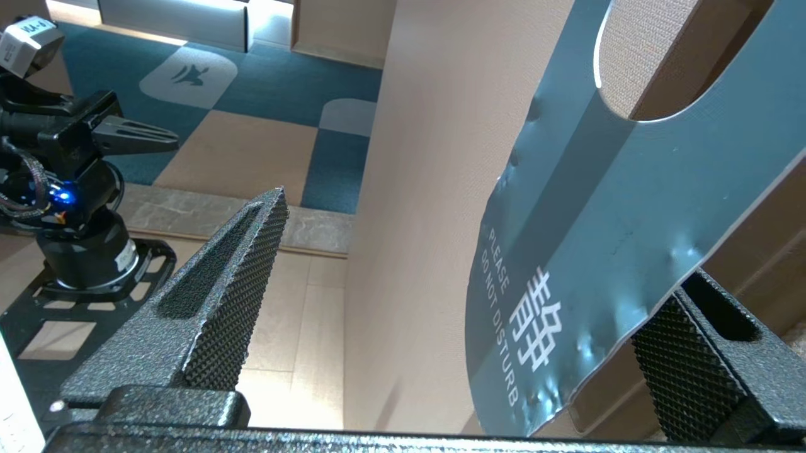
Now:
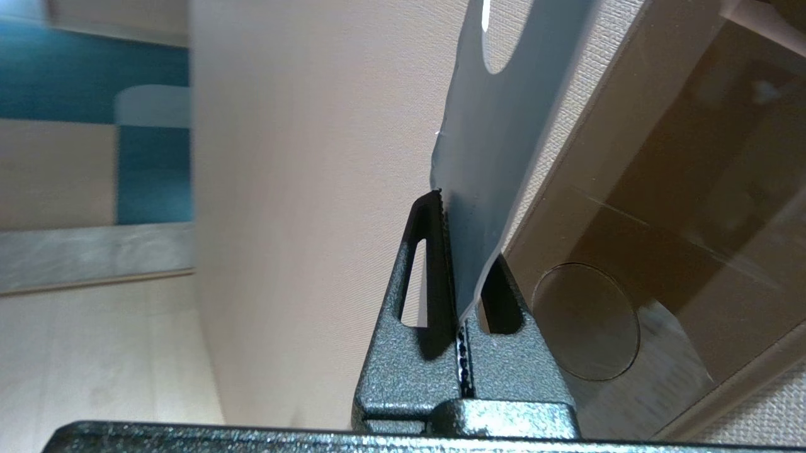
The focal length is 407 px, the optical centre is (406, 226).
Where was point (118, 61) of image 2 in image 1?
[330, 78]
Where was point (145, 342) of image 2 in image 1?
[300, 304]
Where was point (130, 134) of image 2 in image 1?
[325, 136]
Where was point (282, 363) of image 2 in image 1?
[395, 337]
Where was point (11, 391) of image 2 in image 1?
hidden
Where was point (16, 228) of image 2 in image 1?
[237, 196]
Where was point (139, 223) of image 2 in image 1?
[317, 208]
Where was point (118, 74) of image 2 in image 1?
[328, 88]
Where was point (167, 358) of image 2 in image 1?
[313, 322]
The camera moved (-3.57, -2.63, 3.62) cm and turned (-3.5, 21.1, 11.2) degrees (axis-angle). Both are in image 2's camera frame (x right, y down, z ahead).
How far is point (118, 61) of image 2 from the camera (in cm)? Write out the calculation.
Same point in image 1: (330, 78)
Lens distortion: small
With the camera's turn undone = (330, 78) rotated by (3.5, -21.1, -11.2) degrees = (113, 58)
Shift in x = 113 - 118 = -5 px, too small to triangulate
Depth: about 216.9 cm
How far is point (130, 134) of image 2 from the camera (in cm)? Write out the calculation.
Same point in image 1: (325, 136)
Lens distortion: small
With the camera's turn undone = (325, 136) rotated by (3.5, -21.1, -11.2) degrees = (123, 129)
Shift in x = 123 - 130 = -7 px, too small to triangulate
Depth: about 166.2 cm
